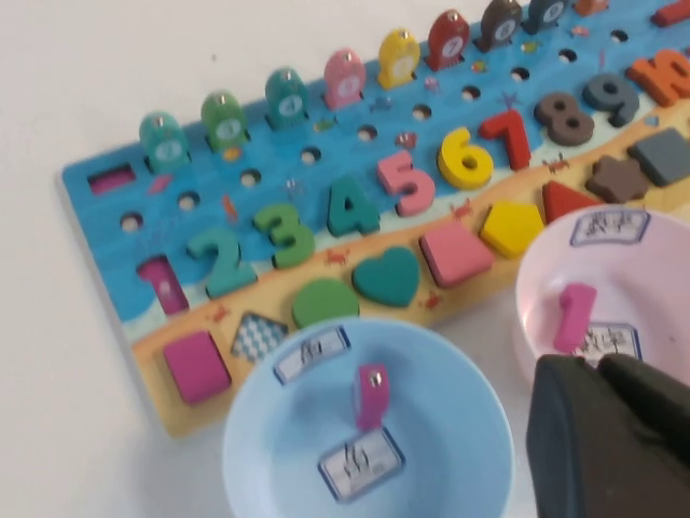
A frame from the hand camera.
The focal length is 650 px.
**Question:** how far away is the spot at pixel <164, 79> from the camera in this shot
[centimeters] Just the number.
**Answer:** 41.2

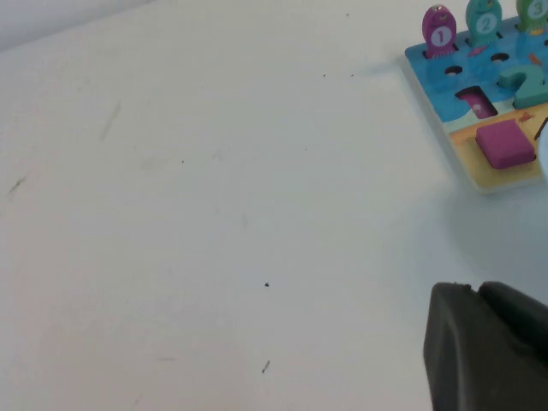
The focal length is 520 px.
**Question:** how far away is the spot at pixel <31, 168> from the camera in this shot
[centimeters] Just the number.
**Answer:** 46.7

